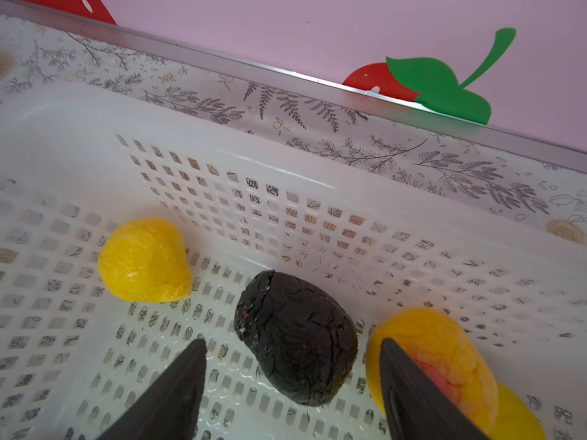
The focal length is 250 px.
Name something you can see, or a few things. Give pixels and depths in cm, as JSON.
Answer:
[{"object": "white perforated basket", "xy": [58, 114], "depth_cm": 12.0}]

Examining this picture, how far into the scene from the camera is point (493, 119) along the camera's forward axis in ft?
0.80

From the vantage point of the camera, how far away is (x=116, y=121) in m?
0.12

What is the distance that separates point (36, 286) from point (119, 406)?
0.09 metres

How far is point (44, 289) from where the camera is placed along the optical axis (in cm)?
14.6

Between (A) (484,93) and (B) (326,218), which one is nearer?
(B) (326,218)

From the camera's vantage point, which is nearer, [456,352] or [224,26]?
[456,352]

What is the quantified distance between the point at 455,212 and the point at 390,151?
139 millimetres

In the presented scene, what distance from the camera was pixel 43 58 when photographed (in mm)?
267

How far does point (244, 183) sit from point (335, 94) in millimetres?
180

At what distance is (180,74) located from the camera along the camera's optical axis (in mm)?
256

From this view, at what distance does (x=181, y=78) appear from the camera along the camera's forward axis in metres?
0.26

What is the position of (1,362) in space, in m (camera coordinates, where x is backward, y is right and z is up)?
(-0.137, -0.161, -0.074)

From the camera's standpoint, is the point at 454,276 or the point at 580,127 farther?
the point at 580,127

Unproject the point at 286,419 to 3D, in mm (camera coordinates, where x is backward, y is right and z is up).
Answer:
(-167, -4, -124)

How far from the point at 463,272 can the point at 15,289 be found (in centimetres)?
23.4

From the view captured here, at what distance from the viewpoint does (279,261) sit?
0.18 m

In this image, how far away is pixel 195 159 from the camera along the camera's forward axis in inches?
4.78
